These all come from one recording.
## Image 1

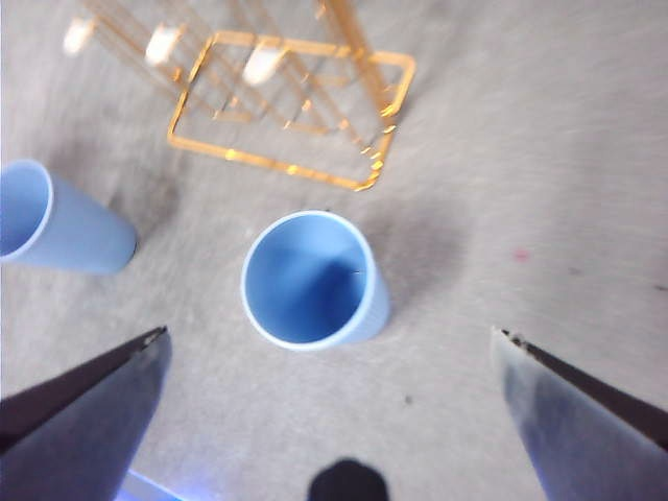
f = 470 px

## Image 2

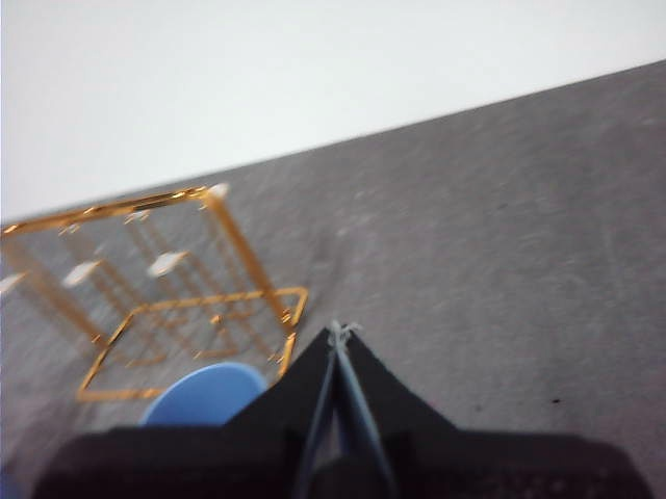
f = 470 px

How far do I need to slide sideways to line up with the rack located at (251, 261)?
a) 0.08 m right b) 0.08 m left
b
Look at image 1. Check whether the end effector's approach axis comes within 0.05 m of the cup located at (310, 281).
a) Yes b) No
b
